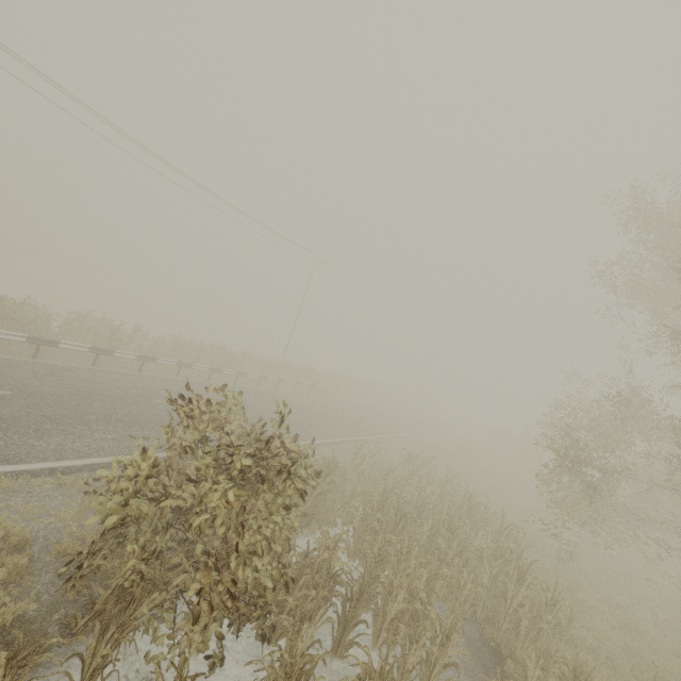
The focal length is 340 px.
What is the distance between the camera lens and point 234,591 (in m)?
4.75

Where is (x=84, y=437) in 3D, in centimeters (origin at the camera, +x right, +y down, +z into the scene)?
(-651, 248, 866)

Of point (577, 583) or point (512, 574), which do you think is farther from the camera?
point (577, 583)

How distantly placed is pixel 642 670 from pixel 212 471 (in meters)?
11.3

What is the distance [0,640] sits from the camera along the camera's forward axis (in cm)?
420

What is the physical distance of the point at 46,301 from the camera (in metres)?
27.5

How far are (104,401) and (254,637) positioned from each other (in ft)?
28.7

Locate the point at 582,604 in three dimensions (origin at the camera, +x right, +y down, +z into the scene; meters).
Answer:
(7.74, 8.45, 10.88)

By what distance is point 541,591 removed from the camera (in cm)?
772

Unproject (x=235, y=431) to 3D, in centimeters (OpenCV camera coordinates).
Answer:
(-193, 168, 628)

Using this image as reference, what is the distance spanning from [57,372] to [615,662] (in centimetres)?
1794

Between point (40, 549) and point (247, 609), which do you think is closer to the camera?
point (247, 609)

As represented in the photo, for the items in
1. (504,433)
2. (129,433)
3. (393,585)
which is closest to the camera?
(393,585)

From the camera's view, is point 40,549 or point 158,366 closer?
point 40,549

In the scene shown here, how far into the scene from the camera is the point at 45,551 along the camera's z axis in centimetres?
546

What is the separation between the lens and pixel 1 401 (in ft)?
28.5

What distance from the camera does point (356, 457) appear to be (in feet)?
42.2

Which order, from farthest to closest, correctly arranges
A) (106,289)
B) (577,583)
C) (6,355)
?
(106,289)
(6,355)
(577,583)
